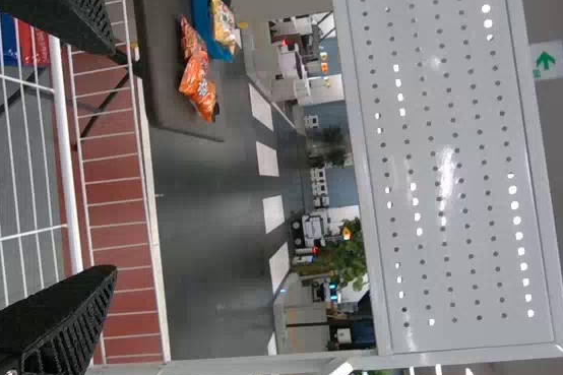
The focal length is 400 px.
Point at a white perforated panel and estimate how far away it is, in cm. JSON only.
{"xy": [446, 139], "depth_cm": 41.4}
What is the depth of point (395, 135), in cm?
42.2
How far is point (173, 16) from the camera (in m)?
1.39
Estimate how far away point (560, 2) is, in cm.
216.5
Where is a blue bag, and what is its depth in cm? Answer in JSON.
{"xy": [216, 47], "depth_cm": 167.4}
